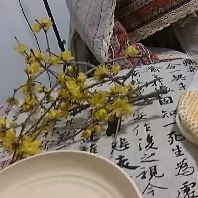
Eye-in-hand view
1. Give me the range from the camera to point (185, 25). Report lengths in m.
0.904 m
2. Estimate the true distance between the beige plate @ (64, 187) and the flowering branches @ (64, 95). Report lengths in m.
0.113 m
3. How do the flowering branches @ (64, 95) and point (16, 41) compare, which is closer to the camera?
The flowering branches @ (64, 95)
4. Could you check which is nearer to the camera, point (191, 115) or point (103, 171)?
Point (103, 171)
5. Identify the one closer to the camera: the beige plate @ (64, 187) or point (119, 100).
The beige plate @ (64, 187)
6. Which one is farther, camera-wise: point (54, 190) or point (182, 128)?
Point (182, 128)
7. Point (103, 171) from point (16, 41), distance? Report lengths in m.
1.501 m
